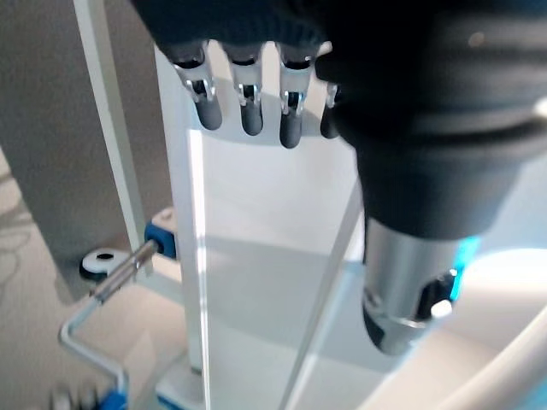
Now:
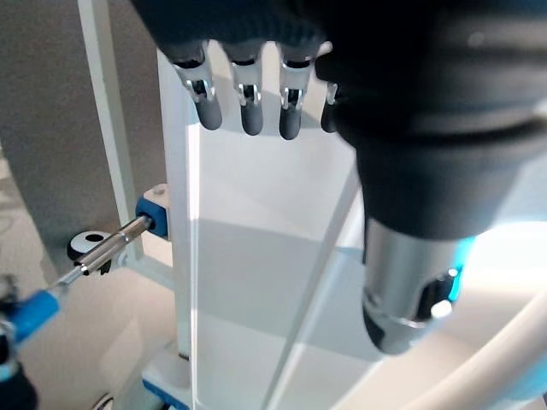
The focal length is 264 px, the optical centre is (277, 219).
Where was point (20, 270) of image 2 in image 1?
[34, 290]
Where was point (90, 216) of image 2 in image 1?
[100, 236]
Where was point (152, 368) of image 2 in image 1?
[165, 382]
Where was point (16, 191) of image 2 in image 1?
[28, 216]
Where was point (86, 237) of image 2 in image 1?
[97, 256]
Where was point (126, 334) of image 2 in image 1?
[138, 347]
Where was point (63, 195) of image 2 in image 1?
[73, 216]
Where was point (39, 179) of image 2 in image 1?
[50, 203]
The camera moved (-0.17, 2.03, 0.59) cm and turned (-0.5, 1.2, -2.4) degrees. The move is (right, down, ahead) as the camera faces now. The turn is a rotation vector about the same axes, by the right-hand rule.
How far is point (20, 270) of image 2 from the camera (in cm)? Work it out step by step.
In image 1: (34, 290)
Lens distortion: small
Without the rotation = (34, 290) rotated by (0.5, -1.2, 2.4) degrees = (21, 278)
Parallax in y = 278 − 270 = 8 px, too small to triangulate
Depth by eye ≈ 53.1 cm
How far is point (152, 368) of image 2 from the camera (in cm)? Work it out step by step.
In image 1: (165, 382)
Lens distortion: small
Without the rotation = (165, 382) rotated by (0.5, -1.2, 2.4) degrees = (152, 375)
Parallax in y = 375 − 368 = 7 px, too small to triangulate
Depth by eye ≈ 46.8 cm
